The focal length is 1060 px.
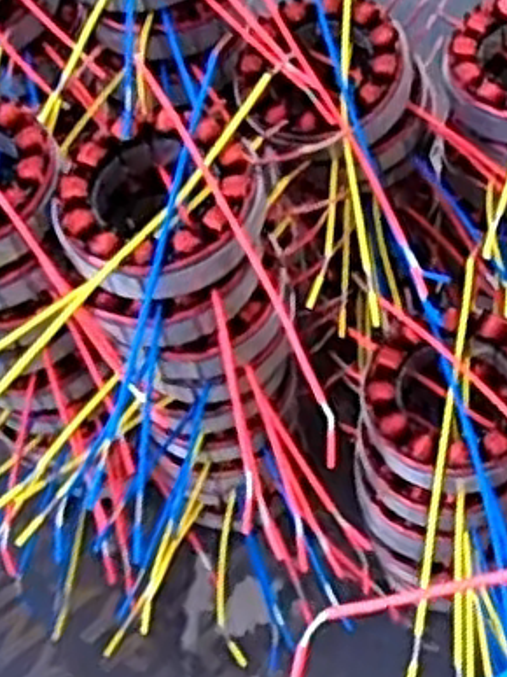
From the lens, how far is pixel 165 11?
524 millimetres

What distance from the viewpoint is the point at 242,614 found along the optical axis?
630mm

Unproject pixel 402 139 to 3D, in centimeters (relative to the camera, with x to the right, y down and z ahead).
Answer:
(7.7, -10.3, 53.6)

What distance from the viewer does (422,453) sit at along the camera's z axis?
1.538 ft

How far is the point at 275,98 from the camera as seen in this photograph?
1.690 feet

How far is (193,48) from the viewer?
546 mm

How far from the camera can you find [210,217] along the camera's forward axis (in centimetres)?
43.7

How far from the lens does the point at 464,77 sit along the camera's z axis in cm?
50.0

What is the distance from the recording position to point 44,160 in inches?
18.24

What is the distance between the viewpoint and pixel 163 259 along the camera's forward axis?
1.409 feet
